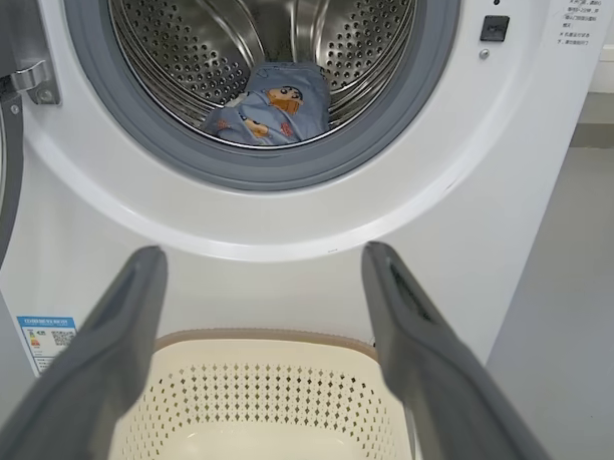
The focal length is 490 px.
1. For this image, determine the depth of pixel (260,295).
I'd estimate 53.7 cm.
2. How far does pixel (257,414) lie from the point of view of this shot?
Somewhere near 58.8 cm.
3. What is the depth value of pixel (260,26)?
Estimated at 69.5 cm.
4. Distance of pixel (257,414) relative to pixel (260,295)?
Approximately 15.1 cm.
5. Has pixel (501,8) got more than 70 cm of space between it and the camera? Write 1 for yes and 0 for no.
0
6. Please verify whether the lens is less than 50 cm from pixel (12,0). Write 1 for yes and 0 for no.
1
